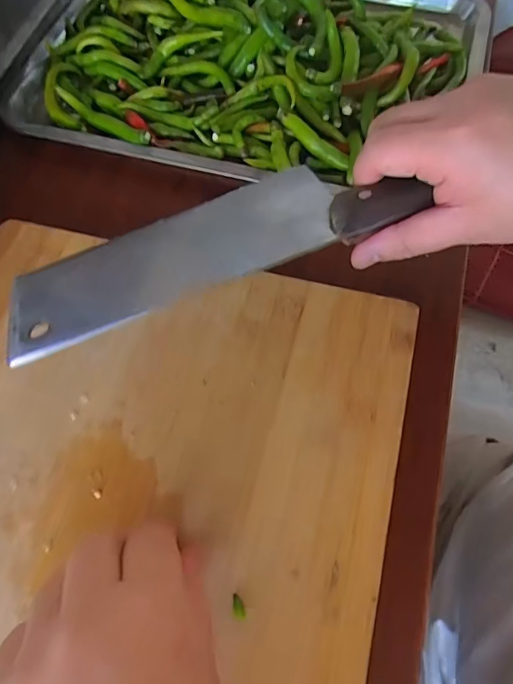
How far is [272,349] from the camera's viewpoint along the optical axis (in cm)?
30.0

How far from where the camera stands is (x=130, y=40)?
1.434 ft

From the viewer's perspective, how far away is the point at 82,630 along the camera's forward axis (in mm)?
172

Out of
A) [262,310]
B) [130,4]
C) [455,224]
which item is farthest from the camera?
[130,4]

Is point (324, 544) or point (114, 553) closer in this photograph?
point (114, 553)

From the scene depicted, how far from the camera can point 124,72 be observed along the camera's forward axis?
16.43 inches

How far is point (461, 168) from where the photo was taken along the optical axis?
214 millimetres

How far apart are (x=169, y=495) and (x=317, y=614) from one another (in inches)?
3.79

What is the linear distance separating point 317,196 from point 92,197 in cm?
19.5

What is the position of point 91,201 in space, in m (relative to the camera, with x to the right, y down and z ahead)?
(-0.128, -0.109, 0.384)

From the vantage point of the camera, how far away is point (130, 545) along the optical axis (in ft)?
0.695

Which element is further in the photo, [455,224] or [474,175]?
[455,224]

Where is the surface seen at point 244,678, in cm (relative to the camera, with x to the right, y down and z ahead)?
(-0.5, 15.5, 23.2)

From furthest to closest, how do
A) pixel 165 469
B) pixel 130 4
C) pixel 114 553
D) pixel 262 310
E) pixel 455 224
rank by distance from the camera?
pixel 130 4
pixel 262 310
pixel 165 469
pixel 455 224
pixel 114 553

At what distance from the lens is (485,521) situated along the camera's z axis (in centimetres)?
38.7

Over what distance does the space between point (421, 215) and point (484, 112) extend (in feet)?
0.182

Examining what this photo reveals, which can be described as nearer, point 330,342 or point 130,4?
point 330,342

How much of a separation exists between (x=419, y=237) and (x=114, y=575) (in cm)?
20.5

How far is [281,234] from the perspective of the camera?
0.898 feet

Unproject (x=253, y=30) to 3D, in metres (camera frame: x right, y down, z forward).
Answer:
(-0.002, -0.253, 0.388)

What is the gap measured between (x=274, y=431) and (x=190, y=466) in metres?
0.050

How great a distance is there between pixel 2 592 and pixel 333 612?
166mm

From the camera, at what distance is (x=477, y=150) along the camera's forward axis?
0.681 ft
